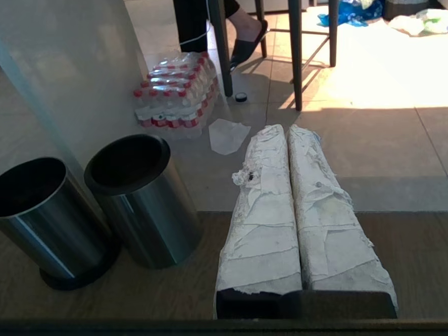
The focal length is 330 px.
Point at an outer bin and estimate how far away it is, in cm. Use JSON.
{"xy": [34, 220], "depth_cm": 72.8}
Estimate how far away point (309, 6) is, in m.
2.392
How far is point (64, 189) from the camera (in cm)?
77.3
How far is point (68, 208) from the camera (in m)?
0.787
